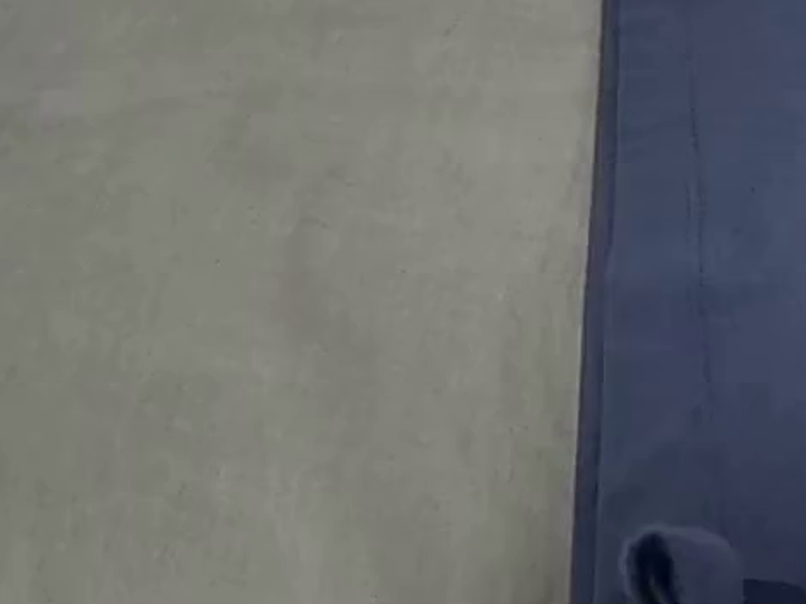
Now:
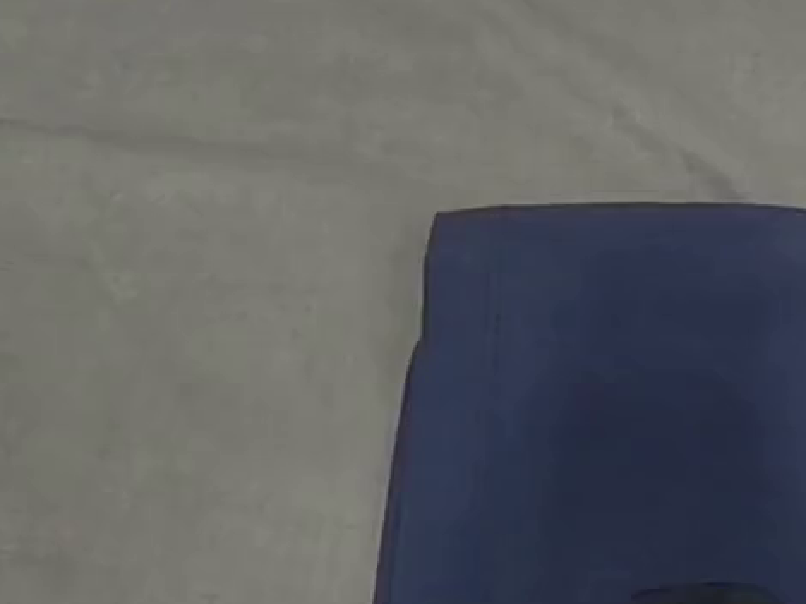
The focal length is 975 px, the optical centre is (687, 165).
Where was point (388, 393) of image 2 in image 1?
out of view
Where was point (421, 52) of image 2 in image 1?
out of view
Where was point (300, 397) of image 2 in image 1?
out of view
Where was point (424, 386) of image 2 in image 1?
out of view
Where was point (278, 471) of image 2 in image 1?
out of view
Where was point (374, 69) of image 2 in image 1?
out of view
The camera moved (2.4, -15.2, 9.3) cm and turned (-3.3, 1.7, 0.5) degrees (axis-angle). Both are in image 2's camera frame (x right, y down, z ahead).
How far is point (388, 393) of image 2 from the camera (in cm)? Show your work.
In image 1: out of view, so can't triangulate
Depth: about 22.1 cm
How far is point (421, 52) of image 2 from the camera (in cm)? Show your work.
In image 1: out of view, so can't triangulate
Depth: about 30.5 cm
